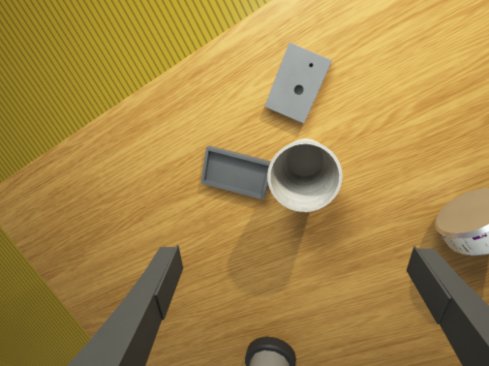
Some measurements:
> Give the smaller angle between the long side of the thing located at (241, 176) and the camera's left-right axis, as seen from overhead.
11°.
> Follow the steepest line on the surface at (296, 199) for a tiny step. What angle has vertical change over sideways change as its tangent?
83°.
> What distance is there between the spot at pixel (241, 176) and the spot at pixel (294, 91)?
5 in.
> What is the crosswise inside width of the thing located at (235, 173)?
2 in.
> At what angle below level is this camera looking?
69°.
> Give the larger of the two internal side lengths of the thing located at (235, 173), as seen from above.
3 in.
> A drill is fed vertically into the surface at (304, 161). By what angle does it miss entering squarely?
0°.
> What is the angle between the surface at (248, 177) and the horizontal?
0°.
